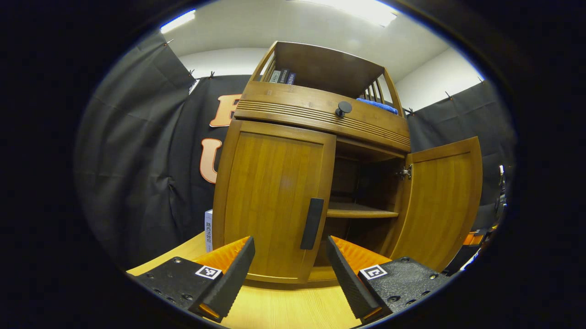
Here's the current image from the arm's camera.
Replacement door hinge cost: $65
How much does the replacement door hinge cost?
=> 65 dollars
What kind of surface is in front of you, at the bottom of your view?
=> A light yellowish-tan flat surface
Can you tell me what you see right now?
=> I see a brown cabinet with its right door open and its left door closed, with my two gripper fingers in front of it and dark curtains behind.
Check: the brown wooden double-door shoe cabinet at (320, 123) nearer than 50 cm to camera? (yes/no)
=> Yes.
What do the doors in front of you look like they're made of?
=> They seem to be made of wood.
